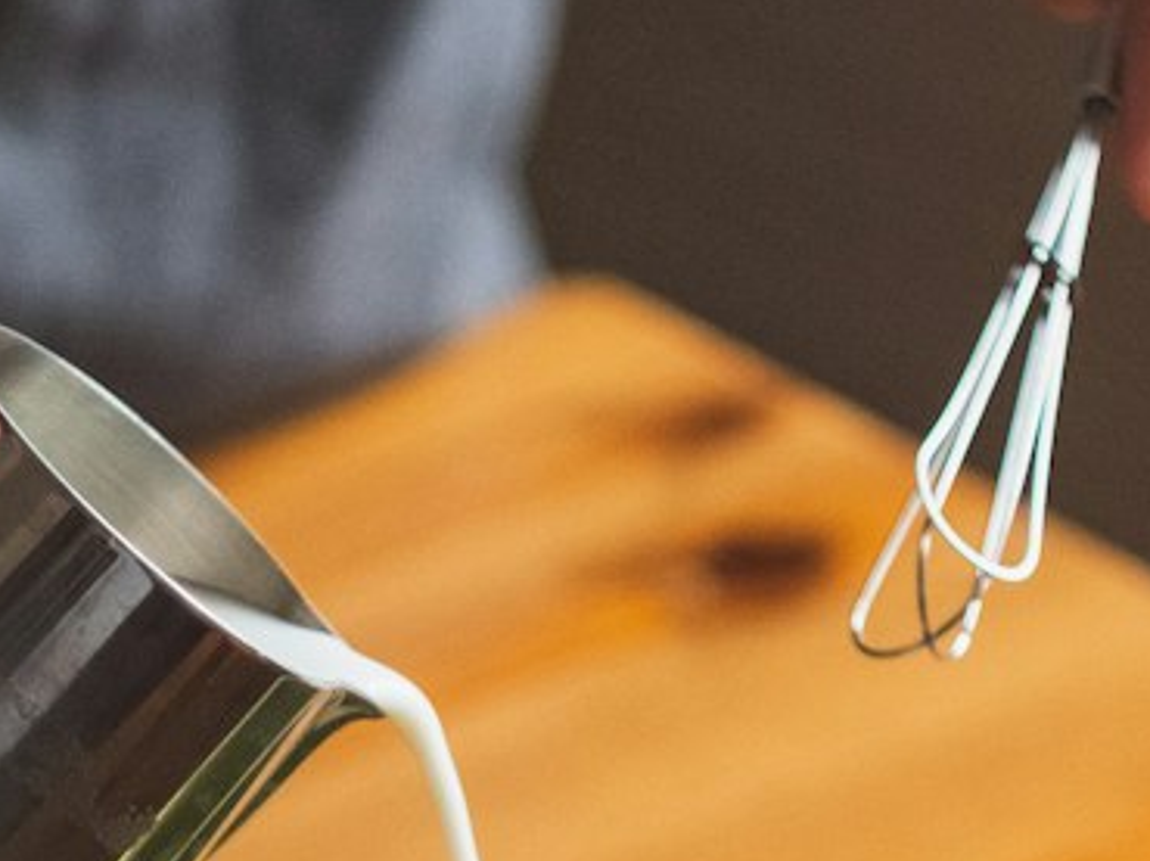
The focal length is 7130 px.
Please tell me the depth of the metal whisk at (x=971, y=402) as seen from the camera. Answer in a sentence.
Its depth is about 37.5 in.
